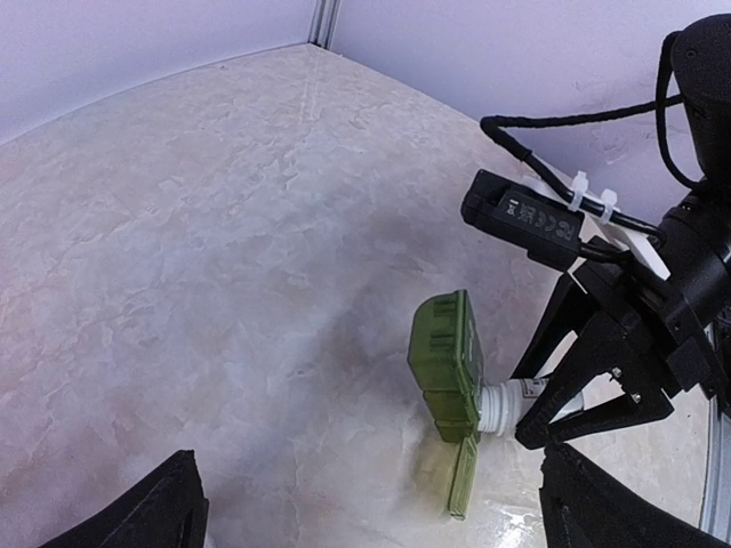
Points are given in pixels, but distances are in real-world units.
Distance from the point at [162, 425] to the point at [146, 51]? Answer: 18.3 in.
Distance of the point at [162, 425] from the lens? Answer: 7.0 in.
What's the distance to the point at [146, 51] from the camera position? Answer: 16.1 in.
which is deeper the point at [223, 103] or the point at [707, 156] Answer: The point at [223, 103].
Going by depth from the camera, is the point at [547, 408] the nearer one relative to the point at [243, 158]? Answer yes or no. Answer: Yes.
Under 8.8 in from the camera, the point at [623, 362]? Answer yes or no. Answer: Yes.
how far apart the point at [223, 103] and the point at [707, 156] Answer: 17.1 in.
